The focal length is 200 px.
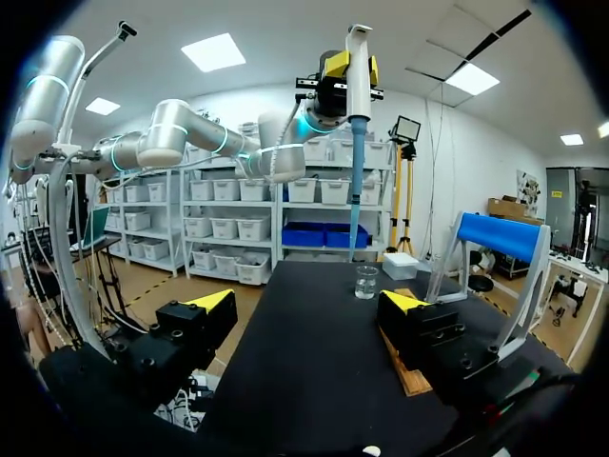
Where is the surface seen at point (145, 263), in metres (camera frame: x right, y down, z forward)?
(-2.389, 0.603, 2.165)

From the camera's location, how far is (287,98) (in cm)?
232.7

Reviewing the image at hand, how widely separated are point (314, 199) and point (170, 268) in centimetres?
205.2

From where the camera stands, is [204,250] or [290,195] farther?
[204,250]

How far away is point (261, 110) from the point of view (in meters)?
2.361

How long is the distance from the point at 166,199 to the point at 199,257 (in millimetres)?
871

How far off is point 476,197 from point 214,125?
11.479ft

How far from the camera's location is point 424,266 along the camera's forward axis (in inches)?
26.33

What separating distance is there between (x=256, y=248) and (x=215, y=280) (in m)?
0.666

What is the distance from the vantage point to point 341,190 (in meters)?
1.858

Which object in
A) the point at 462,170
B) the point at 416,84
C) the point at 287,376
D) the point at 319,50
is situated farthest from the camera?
the point at 462,170

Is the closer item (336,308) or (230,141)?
(336,308)

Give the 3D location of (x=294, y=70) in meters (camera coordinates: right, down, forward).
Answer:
(-0.179, -1.904, 2.009)

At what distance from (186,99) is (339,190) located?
286.7cm

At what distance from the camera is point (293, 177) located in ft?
1.462

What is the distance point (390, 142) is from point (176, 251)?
292.5 cm

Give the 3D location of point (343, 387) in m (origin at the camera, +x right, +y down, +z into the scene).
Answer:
(0.054, 0.262, 0.233)

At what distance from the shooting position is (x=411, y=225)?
8.036ft

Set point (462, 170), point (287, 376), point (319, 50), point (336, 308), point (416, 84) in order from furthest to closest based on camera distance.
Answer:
point (462, 170)
point (416, 84)
point (319, 50)
point (336, 308)
point (287, 376)

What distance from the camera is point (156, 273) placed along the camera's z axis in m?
2.092

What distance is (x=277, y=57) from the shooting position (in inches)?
67.19

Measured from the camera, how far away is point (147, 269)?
2158 millimetres
